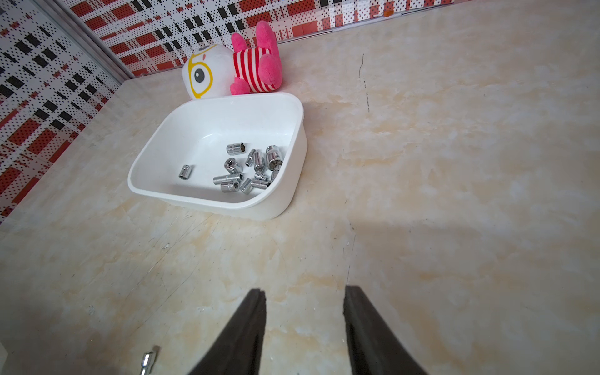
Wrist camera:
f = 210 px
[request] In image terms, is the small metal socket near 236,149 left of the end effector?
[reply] yes
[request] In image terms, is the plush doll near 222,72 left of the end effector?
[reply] yes
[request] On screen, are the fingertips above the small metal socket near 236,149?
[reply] no
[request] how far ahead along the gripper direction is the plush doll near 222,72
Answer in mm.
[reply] 354
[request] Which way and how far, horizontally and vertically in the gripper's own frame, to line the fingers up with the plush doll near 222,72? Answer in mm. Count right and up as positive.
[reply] -144, 88
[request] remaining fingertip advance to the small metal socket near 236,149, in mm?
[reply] 264
